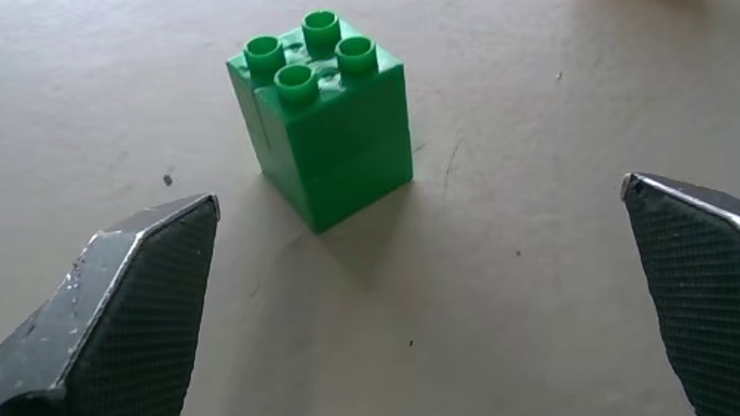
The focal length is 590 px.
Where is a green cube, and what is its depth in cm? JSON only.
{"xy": [321, 94], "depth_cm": 13.0}
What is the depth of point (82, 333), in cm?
6.1
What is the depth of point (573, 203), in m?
0.143
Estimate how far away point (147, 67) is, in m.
0.198
